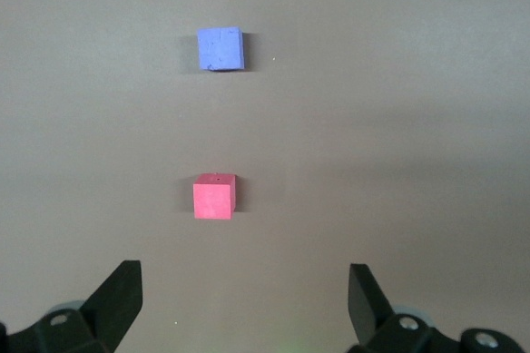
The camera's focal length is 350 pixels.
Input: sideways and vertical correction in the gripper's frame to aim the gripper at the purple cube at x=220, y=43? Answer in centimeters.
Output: left: 6.1 centimeters and up: 19.0 centimeters
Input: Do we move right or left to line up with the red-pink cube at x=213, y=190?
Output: left
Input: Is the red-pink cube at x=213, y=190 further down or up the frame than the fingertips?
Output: up
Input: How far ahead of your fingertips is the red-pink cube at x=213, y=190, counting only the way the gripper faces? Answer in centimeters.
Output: ~39.6 centimeters
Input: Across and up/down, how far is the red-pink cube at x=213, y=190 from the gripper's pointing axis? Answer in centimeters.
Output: left: 7.7 centimeters and down: 3.5 centimeters
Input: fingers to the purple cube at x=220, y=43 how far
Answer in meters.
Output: ~0.422 meters
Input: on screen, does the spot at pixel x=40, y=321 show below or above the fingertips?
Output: below
